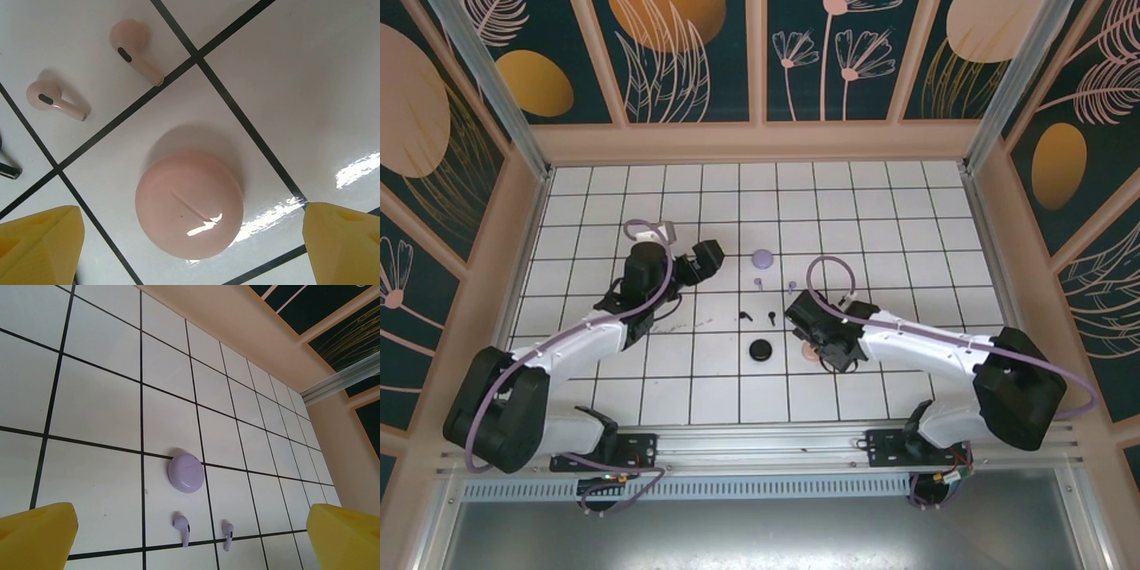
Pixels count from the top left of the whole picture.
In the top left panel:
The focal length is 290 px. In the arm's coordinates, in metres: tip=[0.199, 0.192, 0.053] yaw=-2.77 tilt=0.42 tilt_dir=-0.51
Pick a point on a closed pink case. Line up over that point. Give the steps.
Closed pink case: at (189, 203)
Spot straight below the gripper: (217, 172)
Gap right in the picture ≈ -0.014 m
Gap up in the picture ≈ -0.017 m
Picture right, in the arm's axes = (cos(yaw), sin(yaw)) = (cos(-2.77), sin(-2.77)) = (-0.932, -0.363)
Picture up, in the arm's axes = (-sin(yaw), cos(yaw)) = (0.363, -0.932)
Move = gap right × picture right + gap up × picture up = -0.014 × (-0.932, -0.363) + (-0.017) × (0.363, -0.932) = (0.007, 0.021) m
Target = tip + move = (0.199, 0.192) + (0.007, 0.021) = (0.206, 0.213) m
Distance to move = √(0.007² + 0.021²) = 0.022 m
Lined up to begin with (within 0.02 m)? 0.022 ≥ 0.02, so no
